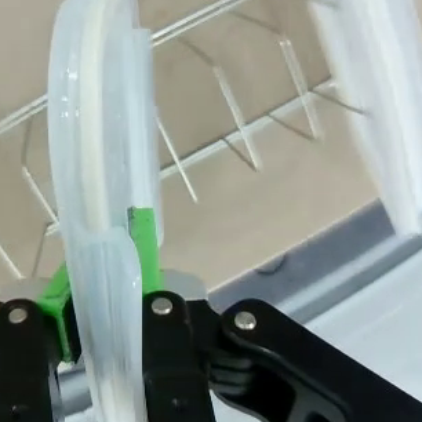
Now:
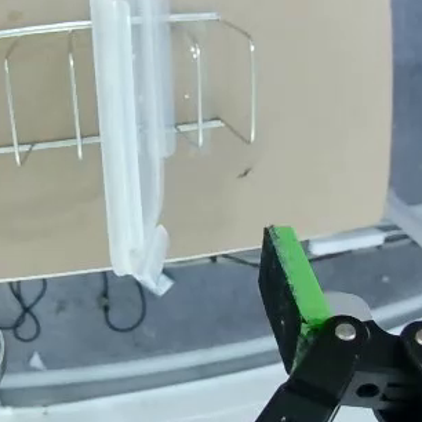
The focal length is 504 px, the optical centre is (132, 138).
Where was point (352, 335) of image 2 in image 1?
on the gripper
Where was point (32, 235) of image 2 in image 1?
[246, 228]
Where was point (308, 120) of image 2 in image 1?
out of view
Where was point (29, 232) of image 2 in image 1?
[243, 227]
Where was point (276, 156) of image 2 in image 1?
out of view
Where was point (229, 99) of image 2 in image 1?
hidden
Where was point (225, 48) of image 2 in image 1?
out of view
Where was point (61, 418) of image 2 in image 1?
hidden
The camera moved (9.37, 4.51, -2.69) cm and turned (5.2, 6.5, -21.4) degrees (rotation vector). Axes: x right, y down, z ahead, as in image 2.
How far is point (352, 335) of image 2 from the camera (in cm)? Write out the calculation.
Match in image 1: it moves with the camera, so can't triangulate
Depth by eye ≈ 9.0 cm
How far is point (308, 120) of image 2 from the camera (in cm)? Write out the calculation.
Match in image 1: out of view, so can't triangulate
Depth by eye ≈ 41.1 cm
